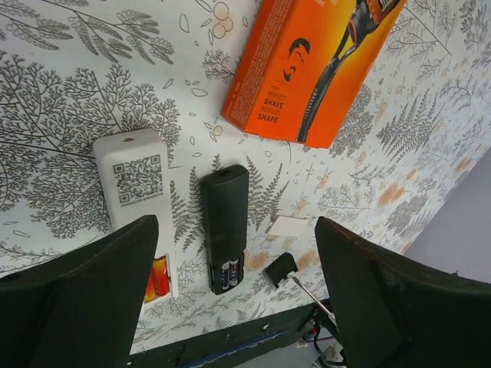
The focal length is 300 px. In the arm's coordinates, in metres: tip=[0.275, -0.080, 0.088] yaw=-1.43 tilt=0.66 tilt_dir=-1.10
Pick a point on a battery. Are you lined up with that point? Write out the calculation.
Battery: at (234, 264)
Where the gripper would land if lowered straight down: (171, 157)
Offset right in the picture ≈ 0.041 m
Offset up in the picture ≈ -0.131 m
Picture right, in the arm's axes = (cos(yaw), sin(yaw)) = (cos(-1.43), sin(-1.43)) = (0.140, -0.990)
Picture up, in the arm's axes = (-sin(yaw), cos(yaw)) = (0.990, 0.140)
Move = offset right × picture right + offset up × picture up = 0.041 × (0.140, -0.990) + (-0.131) × (0.990, 0.140) = (-0.124, -0.059) m
Target = tip + move = (0.275, -0.080) + (-0.124, -0.059) = (0.151, -0.139) m
Distance to move = √((-0.124)² + (-0.059)²) = 0.137 m
Lined up (within 0.02 m)? 0.137 ≥ 0.02, so no
